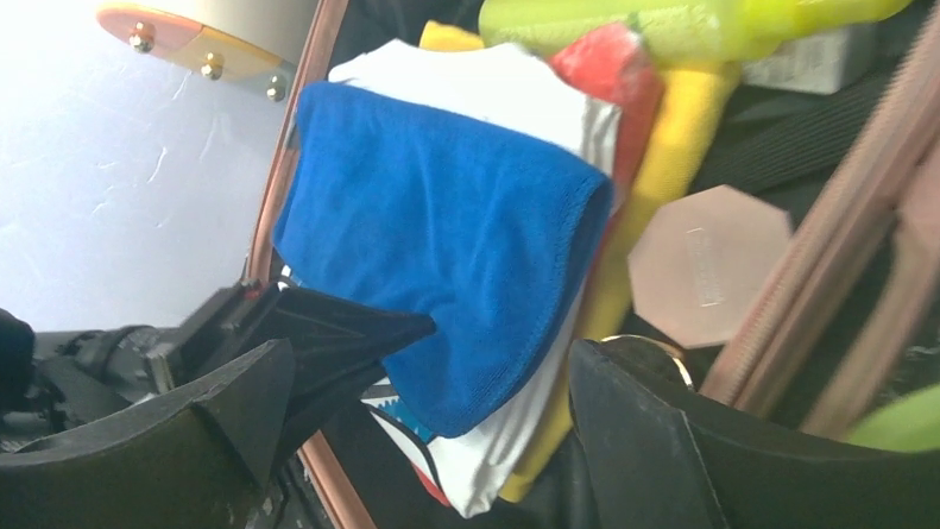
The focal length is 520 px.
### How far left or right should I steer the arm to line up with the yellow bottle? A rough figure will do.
right 10 cm

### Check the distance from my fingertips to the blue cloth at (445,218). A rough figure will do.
14 cm

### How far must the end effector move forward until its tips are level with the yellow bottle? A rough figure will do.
12 cm

